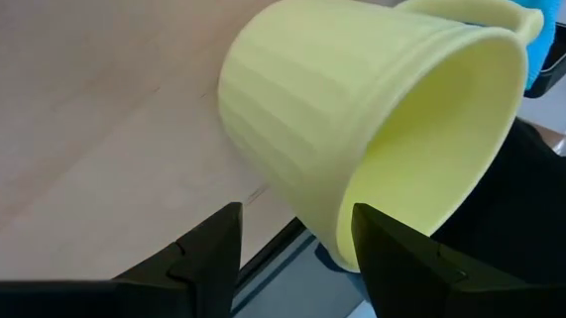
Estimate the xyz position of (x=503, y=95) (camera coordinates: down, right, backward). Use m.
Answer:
(-0.023, 0.078, -0.116)

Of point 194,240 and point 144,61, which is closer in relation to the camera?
point 194,240

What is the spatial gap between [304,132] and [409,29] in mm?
40

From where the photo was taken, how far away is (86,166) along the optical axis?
134 mm

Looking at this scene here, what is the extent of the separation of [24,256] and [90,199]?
38 millimetres

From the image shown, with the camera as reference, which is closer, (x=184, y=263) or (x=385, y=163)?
(x=184, y=263)

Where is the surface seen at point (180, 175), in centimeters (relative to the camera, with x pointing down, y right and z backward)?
(0.9, -5.3, -16.3)

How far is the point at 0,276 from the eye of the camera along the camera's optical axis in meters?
0.137

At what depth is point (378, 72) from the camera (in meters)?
0.082

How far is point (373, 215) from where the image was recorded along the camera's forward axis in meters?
0.093

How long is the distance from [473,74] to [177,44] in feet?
0.372

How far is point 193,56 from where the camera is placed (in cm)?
13.7

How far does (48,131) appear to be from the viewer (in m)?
0.119

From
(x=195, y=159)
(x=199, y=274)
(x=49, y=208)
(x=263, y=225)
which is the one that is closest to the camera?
(x=199, y=274)

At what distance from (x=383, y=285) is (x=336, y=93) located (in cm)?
5.2

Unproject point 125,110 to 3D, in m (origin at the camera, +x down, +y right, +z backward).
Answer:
(-0.020, -0.066, -0.132)

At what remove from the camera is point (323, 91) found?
0.092 metres

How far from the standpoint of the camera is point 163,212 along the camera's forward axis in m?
0.169

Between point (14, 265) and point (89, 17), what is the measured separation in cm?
11.5

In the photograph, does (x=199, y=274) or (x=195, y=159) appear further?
(x=195, y=159)

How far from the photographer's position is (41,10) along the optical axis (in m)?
0.101

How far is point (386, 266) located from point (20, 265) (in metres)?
0.157

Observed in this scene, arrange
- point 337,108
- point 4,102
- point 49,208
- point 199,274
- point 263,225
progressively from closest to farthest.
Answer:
point 199,274, point 337,108, point 4,102, point 49,208, point 263,225
